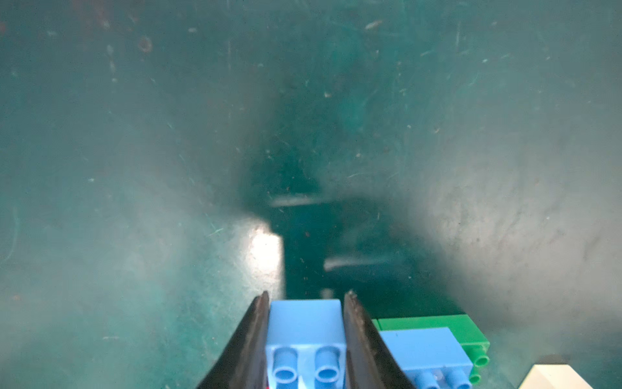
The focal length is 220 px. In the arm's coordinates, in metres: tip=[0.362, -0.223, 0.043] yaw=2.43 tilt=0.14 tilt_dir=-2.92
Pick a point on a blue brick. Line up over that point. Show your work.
Blue brick: at (304, 324)
Spot straight below the gripper: (308, 312)
Error right in the picture ~ -0.003 m
Error up in the picture ~ 0.002 m
Picture right, in the arm's axes = (cos(yaw), sin(yaw)) = (cos(2.43), sin(2.43)) = (-0.757, 0.653)
Picture up, in the arm's axes = (-sin(yaw), cos(yaw)) = (-0.653, -0.757)
Move = error right * picture right + error up * picture up = -0.003 * (-0.757, 0.653) + 0.002 * (-0.653, -0.757) = (0.001, -0.003) m
Goal = tip + move = (0.362, -0.223) + (0.001, -0.003) = (0.363, -0.226) m
Length of the move = sqrt(0.001**2 + (-0.003)**2) = 0.003 m
Already lined up (within 0.02 m)? 0.003 < 0.02, so yes
